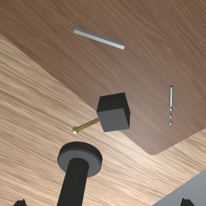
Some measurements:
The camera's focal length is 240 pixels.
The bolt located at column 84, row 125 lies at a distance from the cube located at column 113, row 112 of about 3.5 in.
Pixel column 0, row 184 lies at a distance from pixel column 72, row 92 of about 13.9 in.
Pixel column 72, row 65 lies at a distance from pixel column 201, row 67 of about 7.6 in.
